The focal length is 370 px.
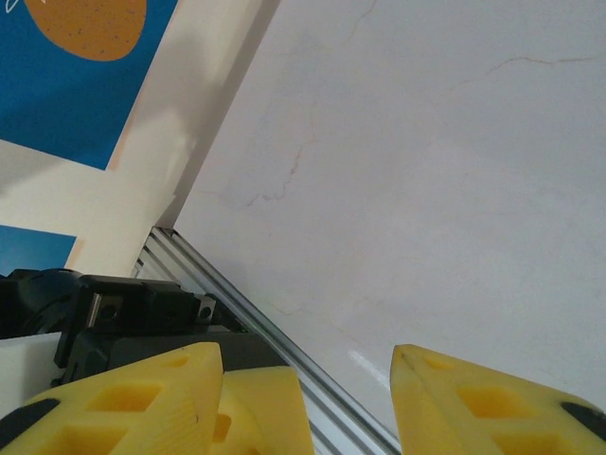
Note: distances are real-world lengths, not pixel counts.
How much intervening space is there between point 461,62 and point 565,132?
14.0 centimetres

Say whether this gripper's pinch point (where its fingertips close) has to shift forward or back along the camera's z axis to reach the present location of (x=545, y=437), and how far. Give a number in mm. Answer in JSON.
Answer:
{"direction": "back", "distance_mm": 37}

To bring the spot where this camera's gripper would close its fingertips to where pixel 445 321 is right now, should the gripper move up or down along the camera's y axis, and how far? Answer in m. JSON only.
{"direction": "down", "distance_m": 0.064}

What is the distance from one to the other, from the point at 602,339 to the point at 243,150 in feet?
1.675

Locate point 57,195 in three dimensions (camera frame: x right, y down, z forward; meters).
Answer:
(-0.381, -0.050, 0.575)

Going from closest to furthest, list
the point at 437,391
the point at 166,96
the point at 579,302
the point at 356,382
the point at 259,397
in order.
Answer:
the point at 437,391, the point at 259,397, the point at 579,302, the point at 356,382, the point at 166,96

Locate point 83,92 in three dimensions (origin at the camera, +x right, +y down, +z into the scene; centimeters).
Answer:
(-31.8, -19.7, 53.9)

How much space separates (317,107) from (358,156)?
0.363ft

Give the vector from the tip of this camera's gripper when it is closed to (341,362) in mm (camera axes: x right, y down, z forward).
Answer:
(46, 127, 347)

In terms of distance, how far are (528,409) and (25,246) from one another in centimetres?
69.7

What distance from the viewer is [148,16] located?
0.553 meters

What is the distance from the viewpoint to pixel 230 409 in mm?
99

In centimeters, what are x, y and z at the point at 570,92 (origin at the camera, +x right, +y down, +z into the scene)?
(25.9, -13.0, 35.4)

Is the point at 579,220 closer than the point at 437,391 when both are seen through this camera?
No

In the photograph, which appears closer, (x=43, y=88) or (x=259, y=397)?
(x=259, y=397)

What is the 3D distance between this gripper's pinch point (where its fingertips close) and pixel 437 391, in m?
0.036

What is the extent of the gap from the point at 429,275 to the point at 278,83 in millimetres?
382

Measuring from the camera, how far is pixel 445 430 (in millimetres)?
61

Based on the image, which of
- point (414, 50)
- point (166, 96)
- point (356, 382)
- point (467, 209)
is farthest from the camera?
point (166, 96)

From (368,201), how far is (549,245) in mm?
195

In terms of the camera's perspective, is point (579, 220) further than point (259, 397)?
Yes

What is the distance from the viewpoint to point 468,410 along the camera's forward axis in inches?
2.39

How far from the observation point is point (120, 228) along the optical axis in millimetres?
675

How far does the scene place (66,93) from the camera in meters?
0.525

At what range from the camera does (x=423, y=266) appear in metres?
0.406

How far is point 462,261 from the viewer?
38.3cm

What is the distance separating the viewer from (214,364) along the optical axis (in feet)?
0.282
